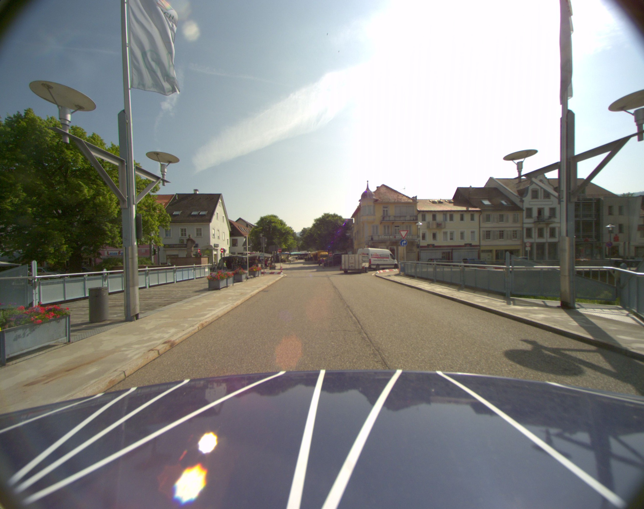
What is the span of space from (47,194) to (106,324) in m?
17.9

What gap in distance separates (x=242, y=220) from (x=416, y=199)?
181 ft

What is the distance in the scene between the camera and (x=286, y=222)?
1733 inches

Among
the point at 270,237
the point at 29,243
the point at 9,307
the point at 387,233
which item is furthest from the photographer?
the point at 270,237

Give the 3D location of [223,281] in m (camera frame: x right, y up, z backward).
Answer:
(-4.65, -1.13, -10.52)

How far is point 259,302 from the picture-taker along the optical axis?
28.2 feet

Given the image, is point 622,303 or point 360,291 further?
point 360,291

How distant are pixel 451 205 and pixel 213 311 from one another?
4286cm

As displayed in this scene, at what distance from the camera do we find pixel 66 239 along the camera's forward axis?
16529mm

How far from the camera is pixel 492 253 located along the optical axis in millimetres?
38895

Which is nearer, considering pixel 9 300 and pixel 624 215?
pixel 9 300

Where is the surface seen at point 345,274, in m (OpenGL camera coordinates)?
(2.08, -1.64, -21.36)

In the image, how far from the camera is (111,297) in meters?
17.9

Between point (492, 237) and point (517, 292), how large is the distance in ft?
128

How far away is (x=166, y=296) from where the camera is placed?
31.9 feet

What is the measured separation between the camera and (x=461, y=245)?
3805 cm

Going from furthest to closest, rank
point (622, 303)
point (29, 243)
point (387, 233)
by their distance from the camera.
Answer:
point (387, 233) → point (29, 243) → point (622, 303)

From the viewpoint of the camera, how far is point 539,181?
640cm

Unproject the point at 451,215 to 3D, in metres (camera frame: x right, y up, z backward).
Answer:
(21.75, 7.00, -38.29)

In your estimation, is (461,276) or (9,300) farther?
(461,276)

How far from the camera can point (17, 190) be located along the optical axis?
14.3m

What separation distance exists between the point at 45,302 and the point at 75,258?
16.8 meters

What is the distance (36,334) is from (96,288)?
6.84m
